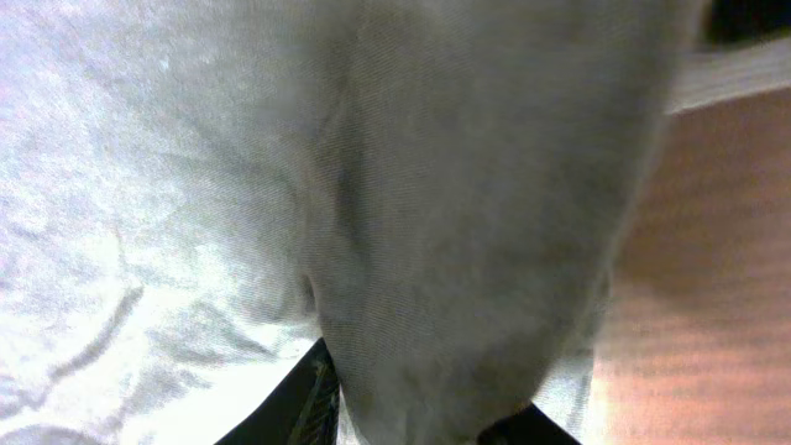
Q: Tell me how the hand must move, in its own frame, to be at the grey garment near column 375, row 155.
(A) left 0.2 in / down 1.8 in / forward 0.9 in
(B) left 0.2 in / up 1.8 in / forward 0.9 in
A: (B) left 0.2 in / up 1.8 in / forward 0.9 in
